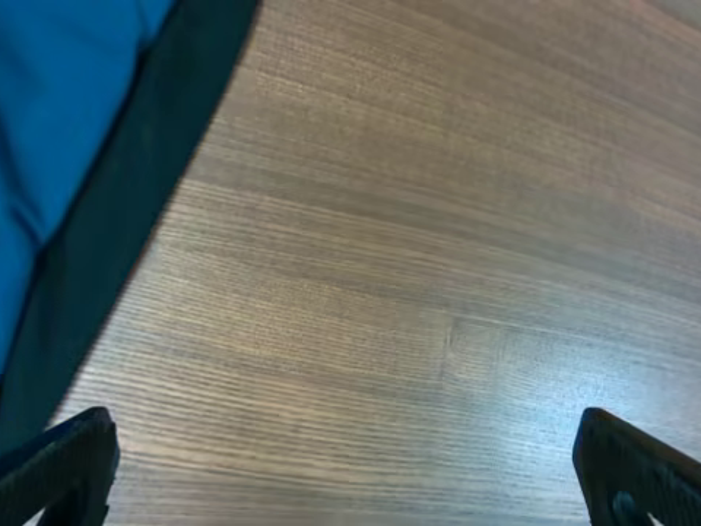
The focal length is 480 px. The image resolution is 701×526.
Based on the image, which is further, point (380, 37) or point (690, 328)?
point (690, 328)

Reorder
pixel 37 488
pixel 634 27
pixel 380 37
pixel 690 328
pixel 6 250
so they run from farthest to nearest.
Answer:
pixel 634 27, pixel 690 328, pixel 380 37, pixel 6 250, pixel 37 488

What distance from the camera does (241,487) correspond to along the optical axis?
0.221 meters

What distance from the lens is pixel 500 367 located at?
277mm

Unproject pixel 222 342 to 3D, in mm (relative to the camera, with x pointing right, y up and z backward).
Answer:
(-62, -38, -229)

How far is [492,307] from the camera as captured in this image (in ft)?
0.924

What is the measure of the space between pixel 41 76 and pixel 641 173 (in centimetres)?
37.1

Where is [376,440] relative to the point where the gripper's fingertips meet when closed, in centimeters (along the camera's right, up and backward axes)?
(1.4, -5.8, -15.1)

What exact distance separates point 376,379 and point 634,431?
0.584 feet

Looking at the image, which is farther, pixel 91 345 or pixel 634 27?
pixel 634 27

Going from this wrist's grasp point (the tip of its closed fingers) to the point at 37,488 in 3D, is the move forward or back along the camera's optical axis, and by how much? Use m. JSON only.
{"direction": "back", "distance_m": 0.024}

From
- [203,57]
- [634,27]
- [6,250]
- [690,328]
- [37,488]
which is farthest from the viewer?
[634,27]

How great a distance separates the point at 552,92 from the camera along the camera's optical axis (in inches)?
12.71

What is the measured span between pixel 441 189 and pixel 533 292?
0.086m

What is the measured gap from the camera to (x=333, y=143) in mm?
264

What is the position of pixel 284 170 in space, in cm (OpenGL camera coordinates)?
(-3.5, 4.9, -25.2)

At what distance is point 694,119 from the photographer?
1.204 feet

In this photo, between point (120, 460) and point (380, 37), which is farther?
point (380, 37)

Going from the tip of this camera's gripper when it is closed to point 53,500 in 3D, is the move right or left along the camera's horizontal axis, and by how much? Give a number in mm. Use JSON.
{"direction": "left", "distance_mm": 47}

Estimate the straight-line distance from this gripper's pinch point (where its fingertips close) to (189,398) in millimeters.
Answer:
148

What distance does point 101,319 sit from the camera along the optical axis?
212 mm

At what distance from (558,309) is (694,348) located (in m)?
0.121

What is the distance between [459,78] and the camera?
299 mm

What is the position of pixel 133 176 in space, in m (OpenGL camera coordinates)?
(-0.101, 0.041, -0.221)

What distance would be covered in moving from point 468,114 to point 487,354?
0.484 feet

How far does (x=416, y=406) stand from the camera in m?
0.256

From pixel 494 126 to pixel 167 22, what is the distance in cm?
19.7
